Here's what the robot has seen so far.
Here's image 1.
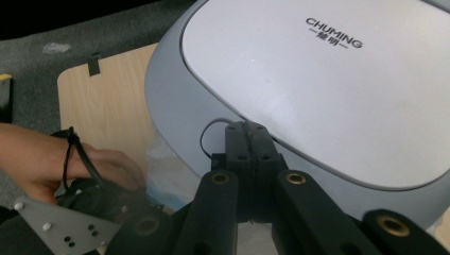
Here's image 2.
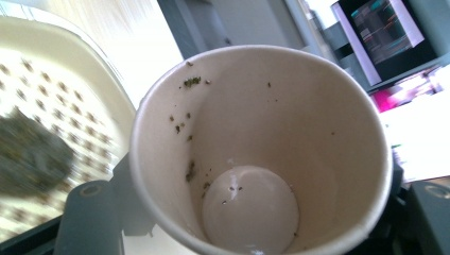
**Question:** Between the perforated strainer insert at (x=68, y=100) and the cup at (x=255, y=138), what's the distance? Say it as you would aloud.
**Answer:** fourteen centimetres

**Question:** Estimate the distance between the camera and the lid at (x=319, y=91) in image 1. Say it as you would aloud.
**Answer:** twelve centimetres

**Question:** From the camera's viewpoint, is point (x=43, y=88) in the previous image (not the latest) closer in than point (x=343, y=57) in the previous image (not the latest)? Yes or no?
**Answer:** no

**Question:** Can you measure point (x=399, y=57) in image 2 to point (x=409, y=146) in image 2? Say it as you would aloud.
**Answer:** sixty-eight centimetres

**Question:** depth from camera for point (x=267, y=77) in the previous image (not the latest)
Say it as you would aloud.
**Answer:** thirteen centimetres

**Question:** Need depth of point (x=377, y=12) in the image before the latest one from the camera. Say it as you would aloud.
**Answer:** fifteen centimetres

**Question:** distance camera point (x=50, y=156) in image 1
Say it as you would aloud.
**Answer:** twenty-five centimetres

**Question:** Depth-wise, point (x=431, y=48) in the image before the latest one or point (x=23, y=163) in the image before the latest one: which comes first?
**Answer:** point (x=431, y=48) in the image before the latest one

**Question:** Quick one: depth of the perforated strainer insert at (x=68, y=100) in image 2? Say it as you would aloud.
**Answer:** seventeen centimetres

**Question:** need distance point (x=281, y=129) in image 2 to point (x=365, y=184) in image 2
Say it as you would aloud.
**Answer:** five centimetres

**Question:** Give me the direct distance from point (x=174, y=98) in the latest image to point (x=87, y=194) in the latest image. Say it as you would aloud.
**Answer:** four centimetres

